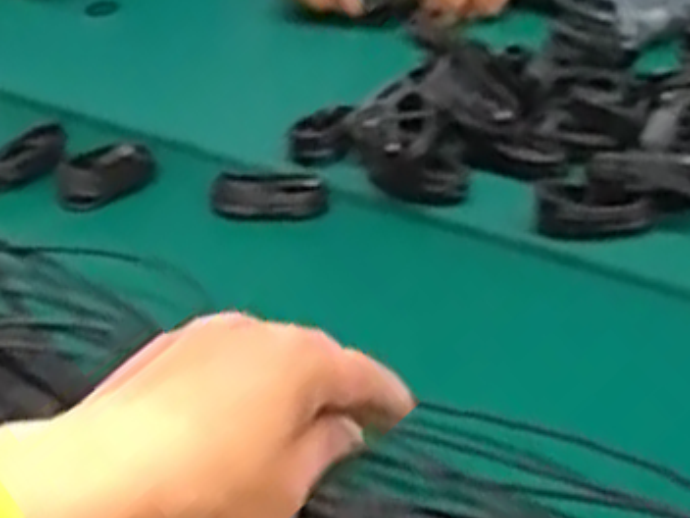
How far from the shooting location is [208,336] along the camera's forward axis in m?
0.417

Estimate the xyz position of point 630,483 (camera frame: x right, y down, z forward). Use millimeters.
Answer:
(127, 100, 636)

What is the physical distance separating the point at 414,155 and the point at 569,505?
13.13 inches

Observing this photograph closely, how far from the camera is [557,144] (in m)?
0.961

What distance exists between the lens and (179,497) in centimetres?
38.2

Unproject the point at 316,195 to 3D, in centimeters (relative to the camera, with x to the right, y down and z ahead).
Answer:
(-1.9, -4.2, 91.1)

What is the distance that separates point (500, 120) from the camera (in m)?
0.966

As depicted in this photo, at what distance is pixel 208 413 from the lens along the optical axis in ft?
1.293

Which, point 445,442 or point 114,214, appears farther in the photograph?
point 114,214

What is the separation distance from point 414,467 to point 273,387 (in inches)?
9.50

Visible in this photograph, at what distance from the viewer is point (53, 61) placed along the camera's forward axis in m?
1.153

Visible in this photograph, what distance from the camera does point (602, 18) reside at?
3.769ft

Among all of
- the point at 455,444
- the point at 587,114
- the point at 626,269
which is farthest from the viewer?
the point at 587,114

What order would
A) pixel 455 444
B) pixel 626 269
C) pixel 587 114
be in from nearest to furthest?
pixel 455 444 < pixel 626 269 < pixel 587 114

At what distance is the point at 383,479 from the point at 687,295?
290 millimetres

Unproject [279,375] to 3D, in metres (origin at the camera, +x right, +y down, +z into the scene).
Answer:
(-0.020, 0.035, 0.417)

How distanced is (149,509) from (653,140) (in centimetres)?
62.9

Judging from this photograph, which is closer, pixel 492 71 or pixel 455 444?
pixel 455 444

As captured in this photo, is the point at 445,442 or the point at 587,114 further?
the point at 587,114

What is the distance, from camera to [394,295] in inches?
34.03

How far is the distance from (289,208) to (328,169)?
60mm

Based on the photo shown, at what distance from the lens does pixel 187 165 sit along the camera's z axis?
37.28 inches

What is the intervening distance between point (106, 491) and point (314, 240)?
531mm
